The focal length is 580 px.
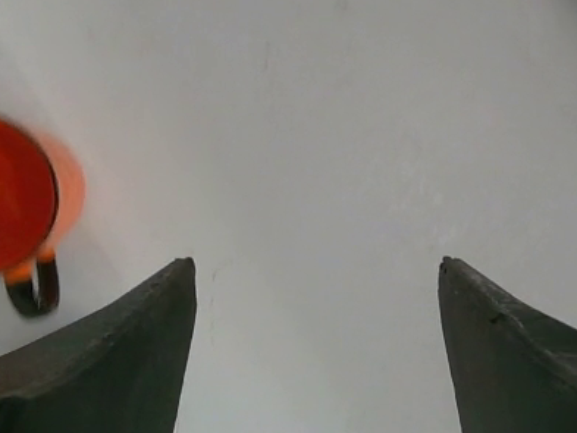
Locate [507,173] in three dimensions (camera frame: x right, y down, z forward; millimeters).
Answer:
(172, -33, 439)

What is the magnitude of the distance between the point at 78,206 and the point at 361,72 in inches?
8.56

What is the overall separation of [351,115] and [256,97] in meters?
0.071

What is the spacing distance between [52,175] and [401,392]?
29.4cm

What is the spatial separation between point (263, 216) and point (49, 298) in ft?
0.488

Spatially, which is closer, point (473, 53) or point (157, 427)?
point (157, 427)

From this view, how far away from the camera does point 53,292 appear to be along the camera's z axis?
1.187 ft

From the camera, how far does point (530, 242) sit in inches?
17.56

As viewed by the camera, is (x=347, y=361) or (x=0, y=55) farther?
(x=347, y=361)

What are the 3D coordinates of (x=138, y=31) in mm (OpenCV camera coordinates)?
(-102, -127, 395)

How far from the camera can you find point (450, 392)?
44.5cm

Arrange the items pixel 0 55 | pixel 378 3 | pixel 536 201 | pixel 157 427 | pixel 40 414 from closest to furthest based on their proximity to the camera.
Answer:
pixel 40 414 → pixel 157 427 → pixel 0 55 → pixel 378 3 → pixel 536 201

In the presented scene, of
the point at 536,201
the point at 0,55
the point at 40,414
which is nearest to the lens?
the point at 40,414

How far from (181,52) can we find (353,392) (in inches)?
10.97

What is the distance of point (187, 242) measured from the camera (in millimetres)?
410

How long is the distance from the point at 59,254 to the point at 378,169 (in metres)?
0.232

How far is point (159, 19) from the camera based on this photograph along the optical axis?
1.299ft

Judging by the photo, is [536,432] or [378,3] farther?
[378,3]

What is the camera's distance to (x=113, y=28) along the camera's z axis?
393mm

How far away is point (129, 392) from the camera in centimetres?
10.2

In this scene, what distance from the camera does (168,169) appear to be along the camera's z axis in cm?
40.4

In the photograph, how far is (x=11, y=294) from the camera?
12.82 inches

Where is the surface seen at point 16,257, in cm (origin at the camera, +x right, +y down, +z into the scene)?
(-14.7, 2.2, 32.1)
